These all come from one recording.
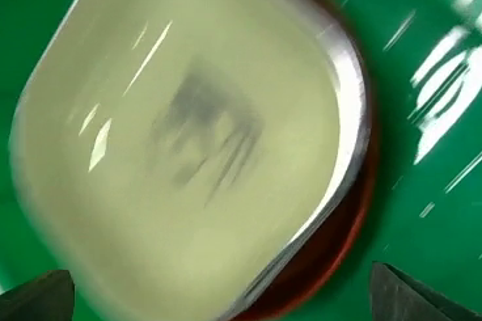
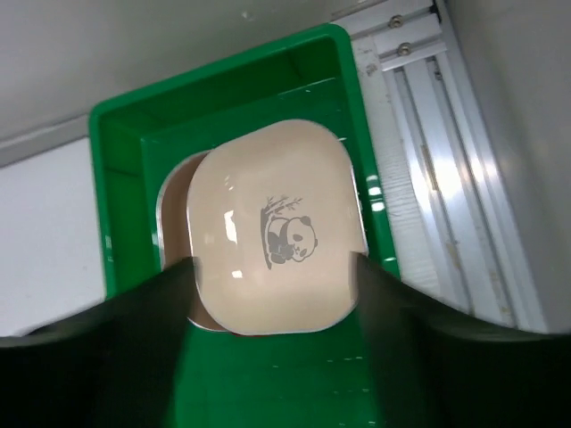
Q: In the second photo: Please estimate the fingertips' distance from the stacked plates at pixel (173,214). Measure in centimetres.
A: 16.9
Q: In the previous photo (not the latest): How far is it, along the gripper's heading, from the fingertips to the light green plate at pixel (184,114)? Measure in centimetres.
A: 10.2
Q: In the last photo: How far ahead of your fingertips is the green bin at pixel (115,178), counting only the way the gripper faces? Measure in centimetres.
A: 15.9
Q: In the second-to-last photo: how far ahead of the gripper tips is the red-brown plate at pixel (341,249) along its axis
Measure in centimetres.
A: 4.1
